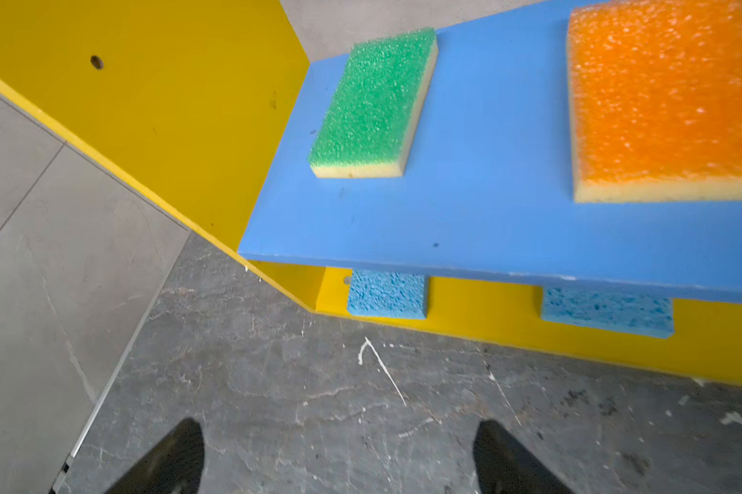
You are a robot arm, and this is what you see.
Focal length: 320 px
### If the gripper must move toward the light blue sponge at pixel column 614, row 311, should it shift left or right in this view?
right

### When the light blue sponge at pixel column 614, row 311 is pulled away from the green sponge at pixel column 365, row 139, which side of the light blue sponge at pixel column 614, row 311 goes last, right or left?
left

